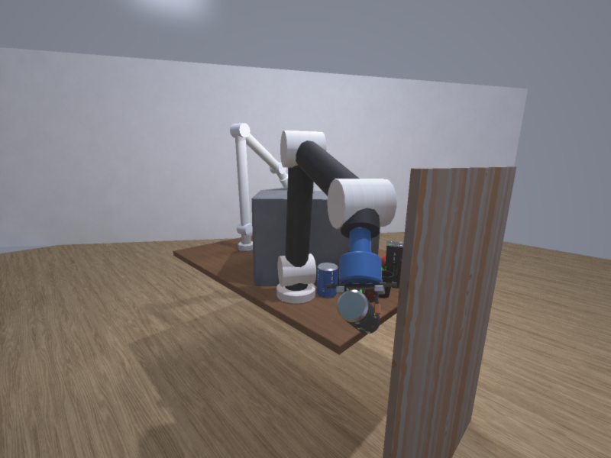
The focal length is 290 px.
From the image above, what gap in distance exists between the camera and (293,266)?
3.199ft

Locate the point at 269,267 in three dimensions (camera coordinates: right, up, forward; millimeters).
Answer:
(-138, -147, 1100)

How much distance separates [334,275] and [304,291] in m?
0.12

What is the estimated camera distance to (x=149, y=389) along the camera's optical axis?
1.57 metres

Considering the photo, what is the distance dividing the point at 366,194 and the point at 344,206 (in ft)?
0.17

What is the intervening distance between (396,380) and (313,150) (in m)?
0.59

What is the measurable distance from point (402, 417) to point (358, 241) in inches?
18.28

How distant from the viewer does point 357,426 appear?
1.37 metres

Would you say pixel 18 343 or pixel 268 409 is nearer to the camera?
pixel 268 409

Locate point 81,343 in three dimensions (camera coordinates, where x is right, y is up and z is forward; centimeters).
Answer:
(-151.5, -77.2, 195.3)

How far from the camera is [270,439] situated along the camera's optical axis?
1301mm

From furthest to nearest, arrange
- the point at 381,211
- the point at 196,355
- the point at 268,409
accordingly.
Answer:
the point at 196,355
the point at 268,409
the point at 381,211

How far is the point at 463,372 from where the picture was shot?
109.5 centimetres

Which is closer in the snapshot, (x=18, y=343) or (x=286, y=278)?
(x=286, y=278)

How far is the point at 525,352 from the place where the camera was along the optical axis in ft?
6.33

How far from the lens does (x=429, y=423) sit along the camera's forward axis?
34.68 inches

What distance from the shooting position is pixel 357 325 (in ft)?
1.61

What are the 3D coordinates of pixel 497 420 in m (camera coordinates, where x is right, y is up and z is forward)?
(0.941, -0.937, 1.416)

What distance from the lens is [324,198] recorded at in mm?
1086

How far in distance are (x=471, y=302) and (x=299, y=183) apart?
0.72 metres

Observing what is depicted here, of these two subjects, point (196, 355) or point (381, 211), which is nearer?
point (381, 211)

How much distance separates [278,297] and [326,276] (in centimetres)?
18.4

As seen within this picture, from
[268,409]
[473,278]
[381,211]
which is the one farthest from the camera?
[268,409]
